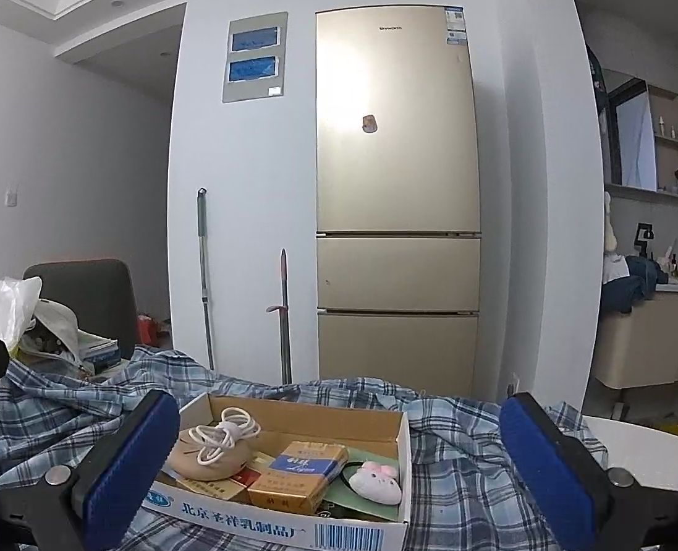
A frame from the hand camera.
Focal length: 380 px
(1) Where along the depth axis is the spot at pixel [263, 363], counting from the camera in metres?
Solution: Approx. 1.84 meters.
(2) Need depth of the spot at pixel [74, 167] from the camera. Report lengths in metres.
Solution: Approx. 2.36 meters.
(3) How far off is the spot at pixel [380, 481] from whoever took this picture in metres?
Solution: Approx. 0.27 meters.
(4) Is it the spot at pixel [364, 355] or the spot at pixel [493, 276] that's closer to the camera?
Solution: The spot at pixel [364, 355].
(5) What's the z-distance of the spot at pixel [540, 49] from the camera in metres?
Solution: Approx. 1.08 meters.
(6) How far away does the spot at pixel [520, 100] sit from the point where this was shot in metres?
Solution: Approx. 1.33 meters.
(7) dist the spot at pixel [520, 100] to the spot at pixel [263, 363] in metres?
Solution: Approx. 1.71 meters.
